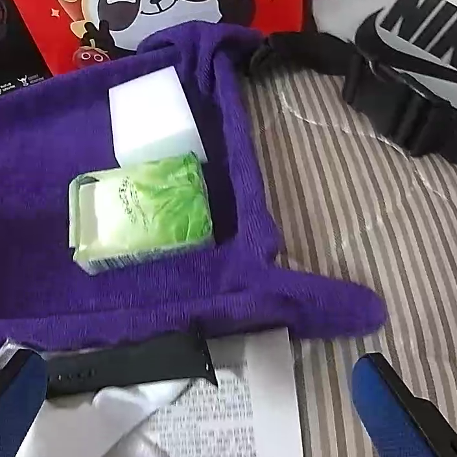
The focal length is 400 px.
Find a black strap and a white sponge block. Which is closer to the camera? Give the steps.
Black strap: at (127, 365), depth ≈ 17.4 cm
White sponge block: at (153, 122), depth ≈ 22.8 cm
Depths: 17.4 < 22.8
Closer to the camera: black strap
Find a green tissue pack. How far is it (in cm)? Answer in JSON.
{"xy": [143, 209], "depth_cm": 20.0}
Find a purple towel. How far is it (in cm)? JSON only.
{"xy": [36, 251], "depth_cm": 23.7}
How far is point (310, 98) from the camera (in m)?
0.271
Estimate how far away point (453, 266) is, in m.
0.186
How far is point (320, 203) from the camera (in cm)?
22.5
